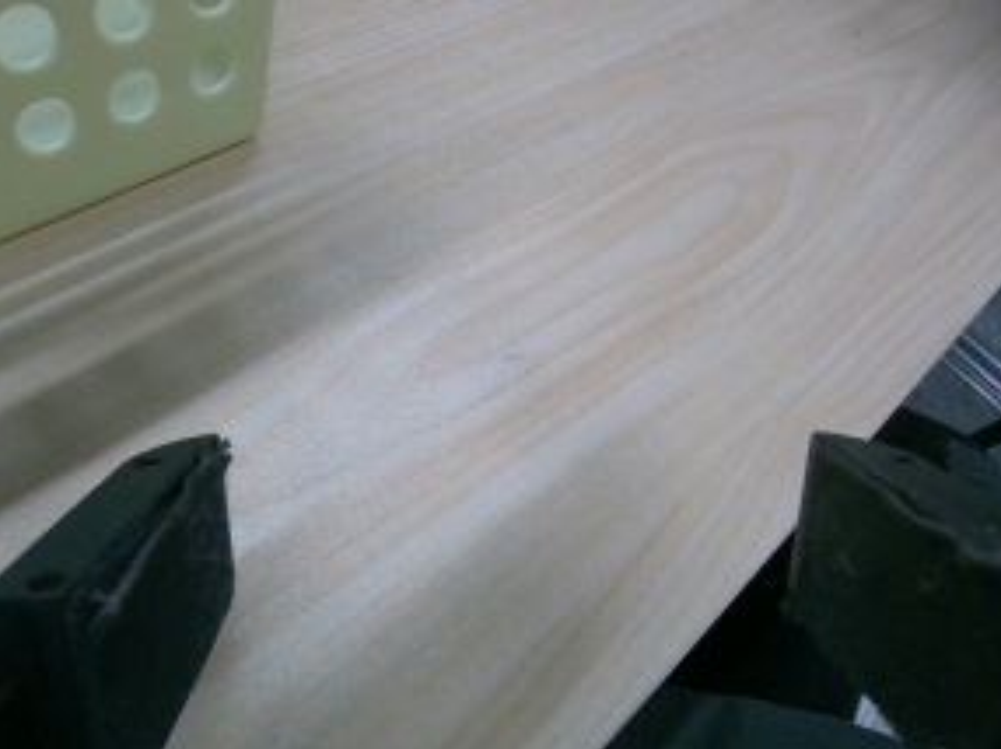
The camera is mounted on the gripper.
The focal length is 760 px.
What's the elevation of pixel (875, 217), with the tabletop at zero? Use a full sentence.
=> Measured up from the tabletop, pixel (875, 217) is at 0.0 cm.
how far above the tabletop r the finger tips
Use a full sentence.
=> To bring its tips level with the tabletop, the hand must descend 1.7 cm.
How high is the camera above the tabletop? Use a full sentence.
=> The lens's height over the tabletop is 11.5 cm.
